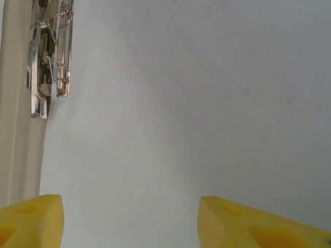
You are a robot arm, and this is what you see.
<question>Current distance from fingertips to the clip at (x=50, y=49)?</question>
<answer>About 14.7 cm.</answer>
